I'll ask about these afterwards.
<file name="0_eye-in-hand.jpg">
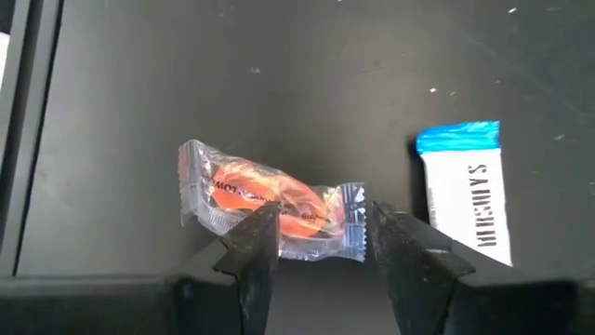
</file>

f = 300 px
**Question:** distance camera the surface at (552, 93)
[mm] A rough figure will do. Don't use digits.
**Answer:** One hundred twenty-five millimetres

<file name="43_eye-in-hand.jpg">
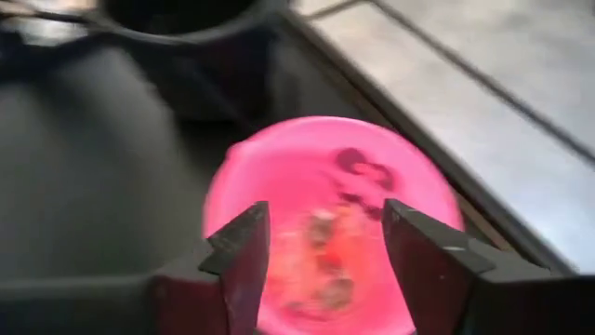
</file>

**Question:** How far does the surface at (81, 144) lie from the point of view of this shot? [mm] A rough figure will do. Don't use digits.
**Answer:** Three hundred forty-four millimetres

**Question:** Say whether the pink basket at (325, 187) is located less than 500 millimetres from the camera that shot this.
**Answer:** Yep

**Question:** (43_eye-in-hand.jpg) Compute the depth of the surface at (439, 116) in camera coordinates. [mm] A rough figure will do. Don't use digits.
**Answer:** One thousand four hundred seventy-three millimetres

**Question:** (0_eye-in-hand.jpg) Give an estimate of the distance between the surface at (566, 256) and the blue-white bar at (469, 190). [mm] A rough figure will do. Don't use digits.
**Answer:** Fifty-two millimetres

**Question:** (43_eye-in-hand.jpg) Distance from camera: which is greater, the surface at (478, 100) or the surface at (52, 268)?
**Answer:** The surface at (478, 100)

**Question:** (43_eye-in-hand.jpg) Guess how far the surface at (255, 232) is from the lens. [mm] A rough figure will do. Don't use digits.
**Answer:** Eighty-three millimetres

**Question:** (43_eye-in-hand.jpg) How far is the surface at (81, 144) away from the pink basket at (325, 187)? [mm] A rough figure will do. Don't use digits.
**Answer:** Two hundred eighty-six millimetres

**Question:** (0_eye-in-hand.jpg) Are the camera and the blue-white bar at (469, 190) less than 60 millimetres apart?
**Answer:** Nope

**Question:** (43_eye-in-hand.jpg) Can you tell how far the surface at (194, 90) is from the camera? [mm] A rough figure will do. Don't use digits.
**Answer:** Two hundred ninety millimetres

